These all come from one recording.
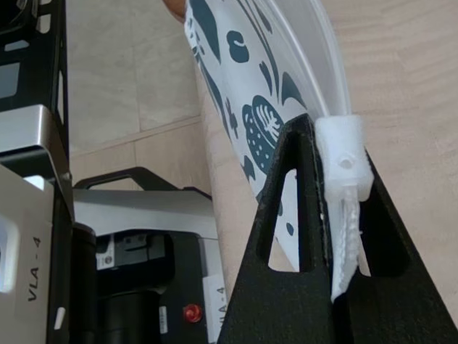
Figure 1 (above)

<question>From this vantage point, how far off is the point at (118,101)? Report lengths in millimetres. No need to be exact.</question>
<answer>around 1367 millimetres</answer>
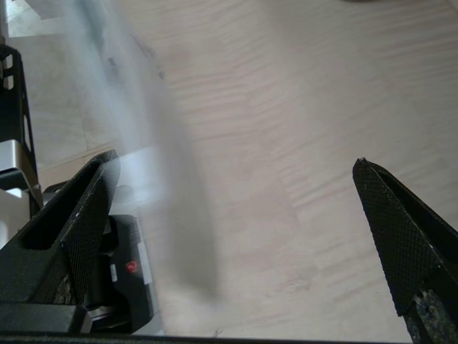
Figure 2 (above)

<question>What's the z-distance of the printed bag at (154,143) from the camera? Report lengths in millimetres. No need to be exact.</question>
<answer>around 286 millimetres</answer>
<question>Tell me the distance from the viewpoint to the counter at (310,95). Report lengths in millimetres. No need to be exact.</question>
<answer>around 292 millimetres</answer>
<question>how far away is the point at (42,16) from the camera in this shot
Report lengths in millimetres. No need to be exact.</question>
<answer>around 1553 millimetres</answer>
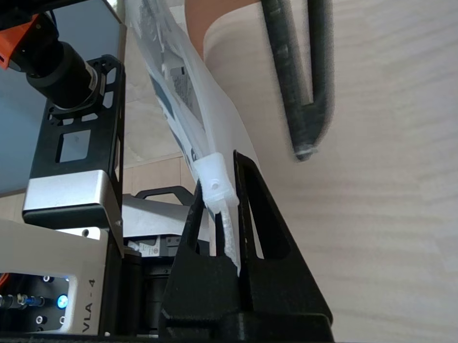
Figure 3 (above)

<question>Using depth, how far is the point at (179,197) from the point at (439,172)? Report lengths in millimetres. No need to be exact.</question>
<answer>around 718 millimetres</answer>
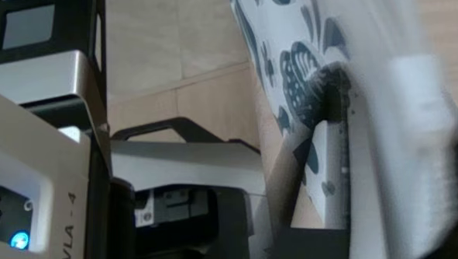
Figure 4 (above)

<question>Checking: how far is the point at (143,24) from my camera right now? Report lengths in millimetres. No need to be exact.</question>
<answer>around 1444 millimetres</answer>
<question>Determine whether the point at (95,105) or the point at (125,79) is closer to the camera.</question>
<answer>the point at (95,105)</answer>
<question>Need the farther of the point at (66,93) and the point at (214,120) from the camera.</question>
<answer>the point at (214,120)</answer>
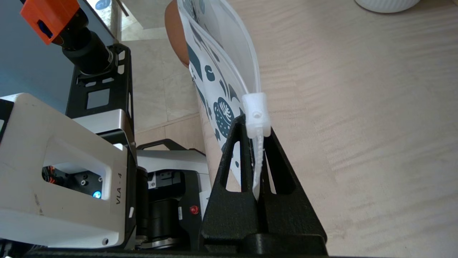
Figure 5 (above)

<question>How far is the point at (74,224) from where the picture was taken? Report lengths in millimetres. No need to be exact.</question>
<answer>around 319 millimetres</answer>
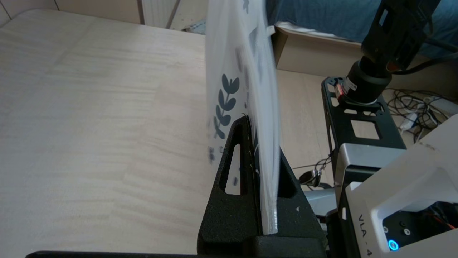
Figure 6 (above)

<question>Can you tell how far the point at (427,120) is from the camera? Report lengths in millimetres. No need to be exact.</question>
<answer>around 1462 millimetres</answer>
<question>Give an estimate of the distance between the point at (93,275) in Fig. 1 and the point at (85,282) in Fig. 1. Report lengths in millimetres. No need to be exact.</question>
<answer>around 31 millimetres</answer>
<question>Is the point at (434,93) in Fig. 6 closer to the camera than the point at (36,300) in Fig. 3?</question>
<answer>no</answer>
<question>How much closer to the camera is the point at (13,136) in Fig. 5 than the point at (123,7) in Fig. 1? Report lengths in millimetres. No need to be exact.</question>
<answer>1288 millimetres</answer>
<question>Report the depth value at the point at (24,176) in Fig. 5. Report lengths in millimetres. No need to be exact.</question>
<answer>around 254 millimetres</answer>
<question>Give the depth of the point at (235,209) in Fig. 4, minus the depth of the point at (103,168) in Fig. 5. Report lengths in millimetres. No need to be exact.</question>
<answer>426 millimetres</answer>
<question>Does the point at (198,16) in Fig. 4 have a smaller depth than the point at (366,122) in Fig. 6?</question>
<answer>no</answer>
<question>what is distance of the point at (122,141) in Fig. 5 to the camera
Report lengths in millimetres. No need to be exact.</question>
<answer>around 507 millimetres</answer>
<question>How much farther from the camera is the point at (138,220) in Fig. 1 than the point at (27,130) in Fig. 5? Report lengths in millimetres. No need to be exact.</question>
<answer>600 millimetres</answer>
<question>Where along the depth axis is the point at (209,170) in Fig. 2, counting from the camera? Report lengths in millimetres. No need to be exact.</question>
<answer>around 271 millimetres</answer>
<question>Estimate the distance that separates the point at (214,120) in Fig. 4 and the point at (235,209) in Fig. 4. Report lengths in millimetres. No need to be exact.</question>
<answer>around 417 millimetres</answer>
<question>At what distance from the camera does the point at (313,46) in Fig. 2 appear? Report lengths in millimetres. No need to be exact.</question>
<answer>around 314 millimetres</answer>
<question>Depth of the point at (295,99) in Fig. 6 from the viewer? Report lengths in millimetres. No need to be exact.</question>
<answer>around 1430 millimetres</answer>
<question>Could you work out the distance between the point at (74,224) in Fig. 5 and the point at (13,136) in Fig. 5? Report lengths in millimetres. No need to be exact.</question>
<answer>around 144 millimetres</answer>
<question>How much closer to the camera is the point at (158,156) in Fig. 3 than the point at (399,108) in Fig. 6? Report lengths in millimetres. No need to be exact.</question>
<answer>295 millimetres</answer>
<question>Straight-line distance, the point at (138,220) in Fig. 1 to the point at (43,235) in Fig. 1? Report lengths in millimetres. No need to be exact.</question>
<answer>around 385 millimetres</answer>
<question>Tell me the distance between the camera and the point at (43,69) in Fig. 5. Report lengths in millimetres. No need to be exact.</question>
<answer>around 882 millimetres</answer>
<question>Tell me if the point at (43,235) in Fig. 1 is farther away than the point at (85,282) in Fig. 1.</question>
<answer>no</answer>
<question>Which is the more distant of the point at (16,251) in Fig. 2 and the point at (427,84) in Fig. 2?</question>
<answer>the point at (427,84) in Fig. 2</answer>
